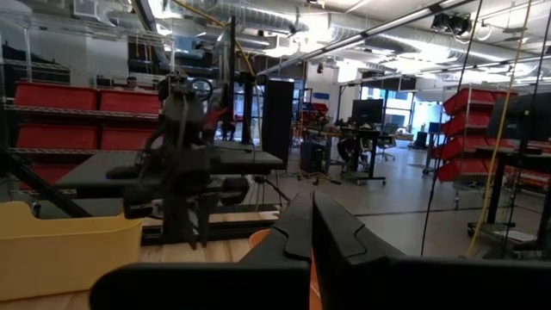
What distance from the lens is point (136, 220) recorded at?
59.7 centimetres

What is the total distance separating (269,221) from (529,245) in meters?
2.800

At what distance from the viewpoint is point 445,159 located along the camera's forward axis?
362.8 centimetres

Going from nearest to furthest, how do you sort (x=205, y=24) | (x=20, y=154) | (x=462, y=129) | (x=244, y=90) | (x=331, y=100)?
1. (x=244, y=90)
2. (x=20, y=154)
3. (x=462, y=129)
4. (x=205, y=24)
5. (x=331, y=100)

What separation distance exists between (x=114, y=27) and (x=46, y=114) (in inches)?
113.85

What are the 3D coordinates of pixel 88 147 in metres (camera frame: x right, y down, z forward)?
(-1.557, -0.073, 2.276)

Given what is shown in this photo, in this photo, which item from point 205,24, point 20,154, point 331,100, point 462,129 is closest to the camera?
point 20,154

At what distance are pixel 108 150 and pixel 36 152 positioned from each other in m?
0.476

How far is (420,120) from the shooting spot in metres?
5.671

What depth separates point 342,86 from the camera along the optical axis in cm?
570.6

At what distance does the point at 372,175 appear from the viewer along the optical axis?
4675 millimetres

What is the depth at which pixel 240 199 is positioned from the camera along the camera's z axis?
1.550ft

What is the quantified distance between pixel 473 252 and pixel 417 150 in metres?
3.513

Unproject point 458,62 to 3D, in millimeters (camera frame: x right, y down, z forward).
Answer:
(3597, -1877, 5524)

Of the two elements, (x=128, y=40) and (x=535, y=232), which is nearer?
(x=535, y=232)

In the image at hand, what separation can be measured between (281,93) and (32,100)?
89.24 inches

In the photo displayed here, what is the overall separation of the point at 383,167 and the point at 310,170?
162.4 centimetres

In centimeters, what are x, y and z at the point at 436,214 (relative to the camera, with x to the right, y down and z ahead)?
(197.4, 72.3, 345.0)

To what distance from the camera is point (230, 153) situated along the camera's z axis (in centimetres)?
120.0

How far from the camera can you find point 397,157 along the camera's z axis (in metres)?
5.747

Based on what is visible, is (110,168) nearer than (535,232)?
Yes

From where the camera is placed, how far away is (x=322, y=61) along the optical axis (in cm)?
570.8

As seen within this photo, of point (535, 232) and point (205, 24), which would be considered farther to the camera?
point (205, 24)
